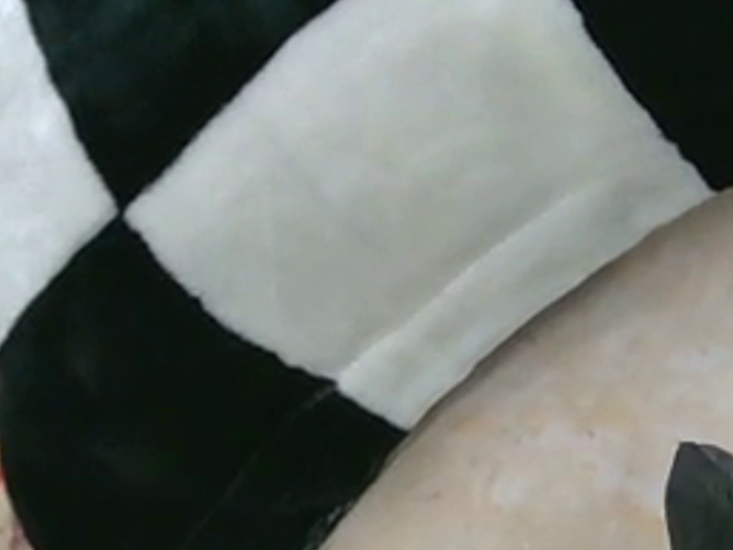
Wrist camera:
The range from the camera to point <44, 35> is 17.1 in.
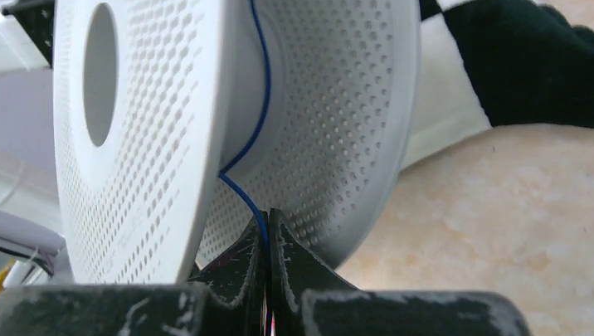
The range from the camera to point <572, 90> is 11.9 in.
